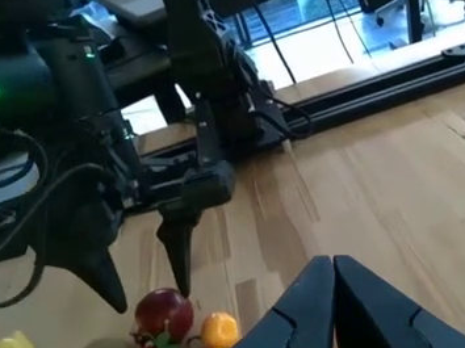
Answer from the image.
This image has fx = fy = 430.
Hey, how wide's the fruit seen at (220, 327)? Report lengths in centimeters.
The fruit seen at (220, 327): about 2.9 centimeters.
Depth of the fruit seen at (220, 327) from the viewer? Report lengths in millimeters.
I'd say 340 millimeters.
